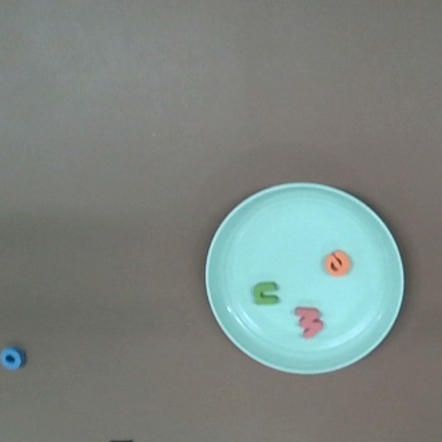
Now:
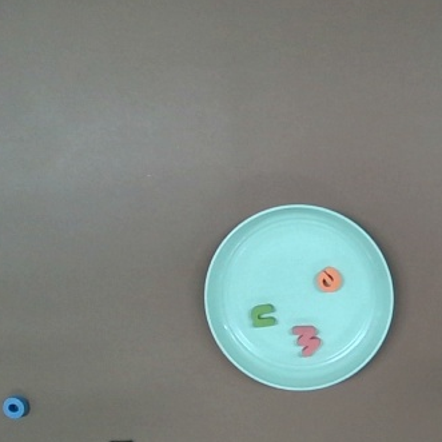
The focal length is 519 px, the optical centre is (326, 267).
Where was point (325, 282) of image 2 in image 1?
[333, 265]
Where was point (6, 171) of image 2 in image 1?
[1, 117]
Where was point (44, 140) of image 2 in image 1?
[43, 87]
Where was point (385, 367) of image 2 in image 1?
[387, 356]
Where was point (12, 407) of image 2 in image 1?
[9, 358]
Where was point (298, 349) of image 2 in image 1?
[300, 330]
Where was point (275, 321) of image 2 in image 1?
[278, 299]
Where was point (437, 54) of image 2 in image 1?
out of view
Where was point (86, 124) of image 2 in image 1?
[87, 73]
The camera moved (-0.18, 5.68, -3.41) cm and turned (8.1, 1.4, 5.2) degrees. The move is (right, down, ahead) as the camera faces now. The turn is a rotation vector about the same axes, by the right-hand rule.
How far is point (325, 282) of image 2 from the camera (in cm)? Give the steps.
Same point in image 1: (333, 265)
Lens distortion: small
With the camera's turn undone = (333, 265) rotated by (-8.1, -1.4, -5.2) degrees = (323, 339)
Shift in y = 339 − 282 = 57 px
Pixels from centre = 339 − 267 = 72 px
Depth = (focal length × move down − pixels from centre × move ahead) / shift = (519 × 5.68 − 72 × (-3.41)) / 57 = (2947.92 − (-245.52)) / 57 = 3193.44 / 57 = 56.0 cm
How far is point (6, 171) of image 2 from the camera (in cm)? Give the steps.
Same point in image 1: (1, 117)
Lens distortion: small
With the camera's turn undone = (1, 117) rotated by (-8.1, -1.4, -5.2) degrees = (-17, 222)
Shift in y = 222 − 171 = 51 px
Pixels from centre = 222 − 267 = -45 px
Depth = (focal length × move down − pixels from centre × move ahead) / shift = (519 × 5.68 − (-45) × (-3.41)) / 51 = (2947.92 − 153.45) / 51 = 2794.47 / 51 = 54.8 cm
